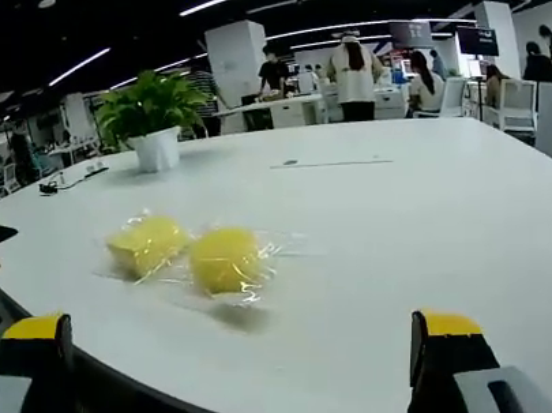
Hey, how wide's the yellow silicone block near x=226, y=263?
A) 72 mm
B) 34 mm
A
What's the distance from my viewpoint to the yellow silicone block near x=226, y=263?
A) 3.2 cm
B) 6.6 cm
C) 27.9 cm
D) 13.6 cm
C
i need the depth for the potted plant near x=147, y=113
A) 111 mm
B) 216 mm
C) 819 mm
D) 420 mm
C
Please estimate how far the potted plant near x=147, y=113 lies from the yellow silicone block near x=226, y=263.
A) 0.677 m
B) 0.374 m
A
